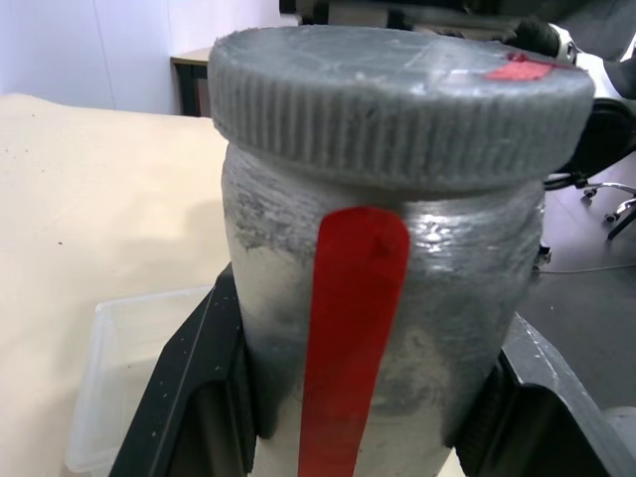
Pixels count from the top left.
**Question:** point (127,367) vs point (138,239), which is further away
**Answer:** point (138,239)

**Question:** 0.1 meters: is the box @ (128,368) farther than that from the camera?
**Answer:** yes

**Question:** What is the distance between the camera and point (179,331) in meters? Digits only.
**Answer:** 0.066

